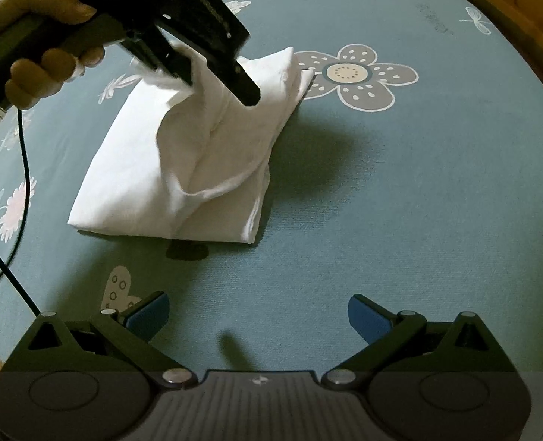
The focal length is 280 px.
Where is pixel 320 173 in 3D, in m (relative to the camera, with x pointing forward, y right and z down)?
(0.231, 0.041, -0.040)

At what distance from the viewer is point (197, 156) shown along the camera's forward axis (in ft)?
0.800

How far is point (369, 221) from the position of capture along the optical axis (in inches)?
7.92

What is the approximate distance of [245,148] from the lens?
24.6cm

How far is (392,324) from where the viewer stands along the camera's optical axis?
94 millimetres

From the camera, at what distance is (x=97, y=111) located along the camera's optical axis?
0.414 m

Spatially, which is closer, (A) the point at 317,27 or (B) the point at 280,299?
(B) the point at 280,299

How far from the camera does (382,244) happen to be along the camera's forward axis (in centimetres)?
19.0

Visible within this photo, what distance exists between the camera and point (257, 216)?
217 millimetres

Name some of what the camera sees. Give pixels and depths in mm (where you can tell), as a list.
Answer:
- black cable (24, 154)
- teal flowered sheet (382, 199): 208 mm
- white garment (139, 169)

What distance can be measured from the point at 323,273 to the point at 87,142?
1.349 feet

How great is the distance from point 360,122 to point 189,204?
177 mm

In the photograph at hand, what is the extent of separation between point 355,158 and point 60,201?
1.258ft

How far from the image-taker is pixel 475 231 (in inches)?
6.91

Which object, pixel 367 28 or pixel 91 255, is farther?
pixel 367 28

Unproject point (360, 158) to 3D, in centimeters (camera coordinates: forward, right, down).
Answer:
(23.1, 7.8, -5.5)

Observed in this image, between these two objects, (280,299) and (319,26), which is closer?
(280,299)

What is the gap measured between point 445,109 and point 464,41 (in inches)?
8.61
